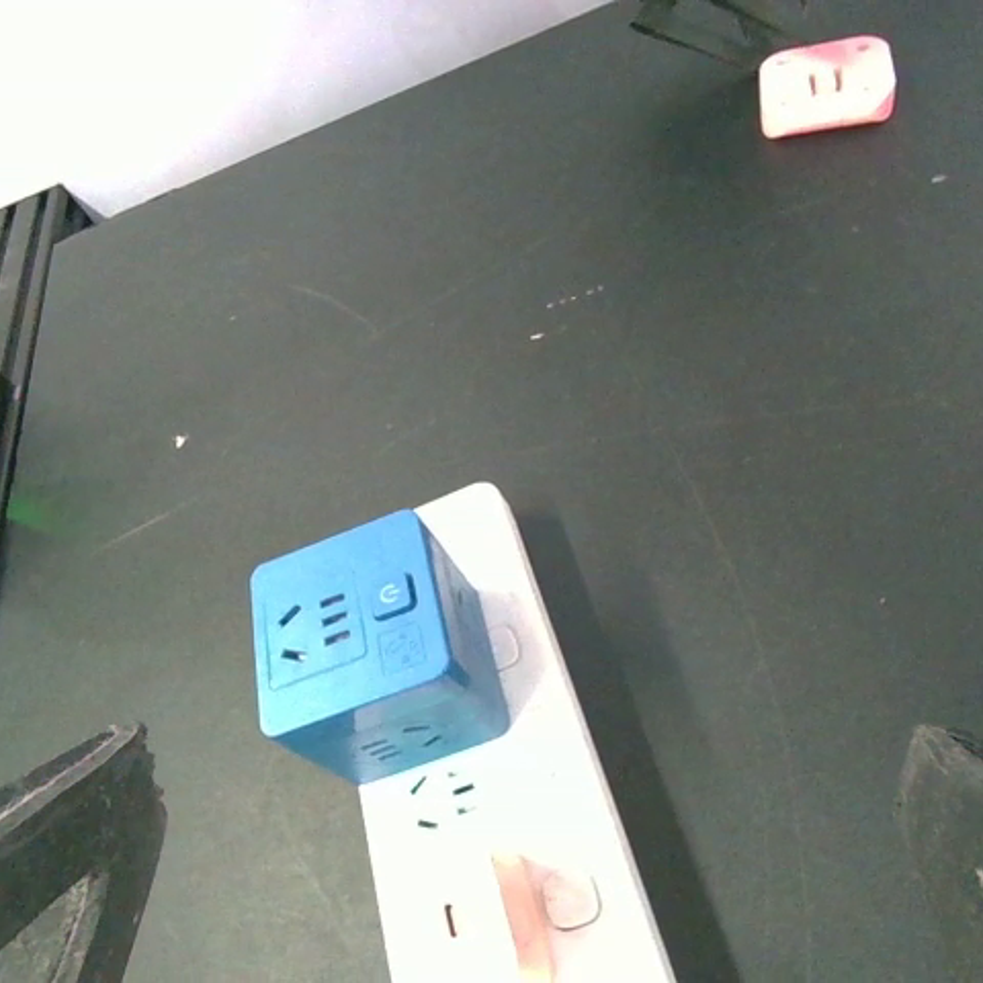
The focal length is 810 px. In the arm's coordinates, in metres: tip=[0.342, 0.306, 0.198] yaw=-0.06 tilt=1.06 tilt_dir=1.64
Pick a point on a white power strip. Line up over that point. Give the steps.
White power strip: pixel (504, 869)
Going straight down, the gripper lands at: (674, 928)
Gap right in the picture ~ -0.039 m
Gap up in the picture ~ 0.010 m
Picture right, in the arm's axes = (cos(yaw), sin(yaw)) = (cos(-0.06), sin(-0.06)) = (0.998, -0.060)
Picture up, in the arm's axes = (-sin(yaw), cos(yaw)) = (0.060, 0.998)
Move = gap right * picture right + gap up * picture up = -0.039 * (0.998, -0.060) + 0.010 * (0.060, 0.998) = (-0.038, 0.012) m
New position = tip + move = (0.342, 0.306) + (-0.038, 0.012) = (0.304, 0.318) m
Distance to move = sqrt((-0.038)**2 + 0.012**2) = 0.040 m
Lined up already (within 0.02 m)? 0.040 >= 0.02, so no
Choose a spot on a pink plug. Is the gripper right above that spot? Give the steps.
Pink plug: pixel (836, 82)
Going straight down, the gripper lands at: (674, 928)
Gap right in the picture ~ 0.127 m
Gap up in the picture ~ 0.379 m
Picture right, in the arm's axes = (cos(yaw), sin(yaw)) = (cos(-0.06), sin(-0.06)) = (0.998, -0.060)
Picture up, in the arm's axes = (-sin(yaw), cos(yaw)) = (0.060, 0.998)
Move = gap right * picture right + gap up * picture up = 0.127 * (0.998, -0.060) + 0.379 * (0.060, 0.998) = (0.149, 0.371) m
New position = tip + move = (0.342, 0.306) + (0.149, 0.371) = (0.491, 0.677) m
Distance to move = sqrt(0.149**2 + 0.371**2) = 0.400 m
Lined up (within 0.02 m)? 0.400 >= 0.02, so no
